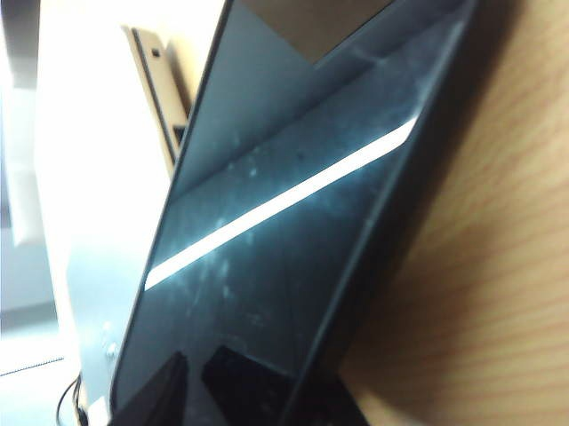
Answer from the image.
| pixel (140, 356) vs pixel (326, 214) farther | Pixel (140, 356). |
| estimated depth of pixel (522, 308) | 73 millimetres. |
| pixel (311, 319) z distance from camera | 80 millimetres. |
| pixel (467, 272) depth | 80 millimetres. |
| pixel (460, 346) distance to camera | 83 millimetres. |
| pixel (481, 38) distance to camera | 65 millimetres. |
